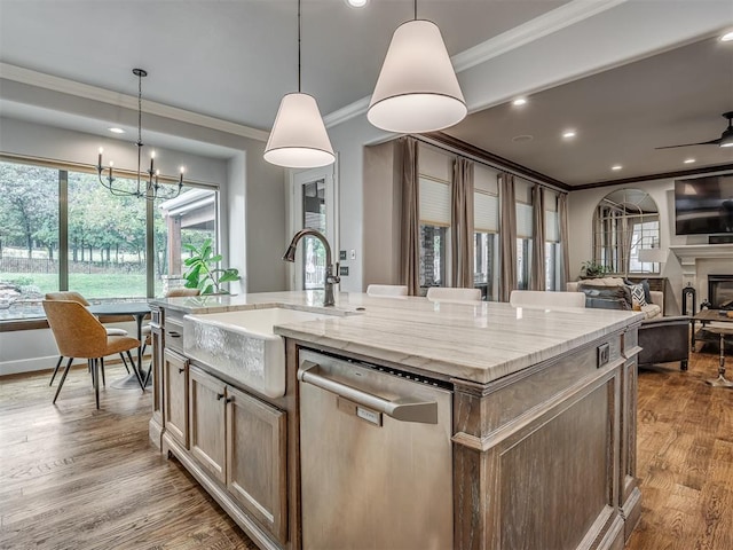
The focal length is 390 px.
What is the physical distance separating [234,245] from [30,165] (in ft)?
7.48

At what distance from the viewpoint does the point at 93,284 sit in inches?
183

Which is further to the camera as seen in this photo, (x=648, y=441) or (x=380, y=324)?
(x=648, y=441)

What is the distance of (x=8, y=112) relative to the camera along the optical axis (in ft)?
12.5

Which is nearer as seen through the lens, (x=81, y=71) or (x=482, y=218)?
(x=81, y=71)

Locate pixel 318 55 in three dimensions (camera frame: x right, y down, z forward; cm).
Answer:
(-41, -187, 330)

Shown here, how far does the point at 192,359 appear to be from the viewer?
1.93 m

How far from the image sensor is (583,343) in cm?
114

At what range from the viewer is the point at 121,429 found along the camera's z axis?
270 cm

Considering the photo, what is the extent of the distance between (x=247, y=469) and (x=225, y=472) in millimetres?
214

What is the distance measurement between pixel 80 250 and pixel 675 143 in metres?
7.73

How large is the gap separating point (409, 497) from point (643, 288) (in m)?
6.50

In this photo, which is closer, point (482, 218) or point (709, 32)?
point (709, 32)

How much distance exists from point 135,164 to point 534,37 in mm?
4531

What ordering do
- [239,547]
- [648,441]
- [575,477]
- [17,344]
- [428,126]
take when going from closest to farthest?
1. [575,477]
2. [239,547]
3. [428,126]
4. [648,441]
5. [17,344]

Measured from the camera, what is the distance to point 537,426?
39.4 inches

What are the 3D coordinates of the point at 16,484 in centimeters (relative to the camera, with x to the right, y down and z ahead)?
(-183, 109, 202)

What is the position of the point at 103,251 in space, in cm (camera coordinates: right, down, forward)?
(-320, -29, 471)

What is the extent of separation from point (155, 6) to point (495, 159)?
4.56m

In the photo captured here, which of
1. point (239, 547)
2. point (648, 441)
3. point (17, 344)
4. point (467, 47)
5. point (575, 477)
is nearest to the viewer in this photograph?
point (575, 477)

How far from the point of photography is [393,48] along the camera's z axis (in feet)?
5.50

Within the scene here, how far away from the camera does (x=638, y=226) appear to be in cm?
739

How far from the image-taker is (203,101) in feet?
13.9
